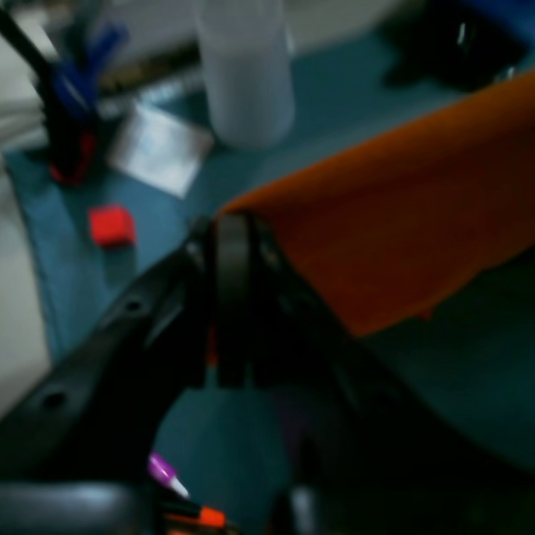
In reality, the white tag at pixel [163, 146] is 3.6 in wide.
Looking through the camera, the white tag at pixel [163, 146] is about 15.3 in away.
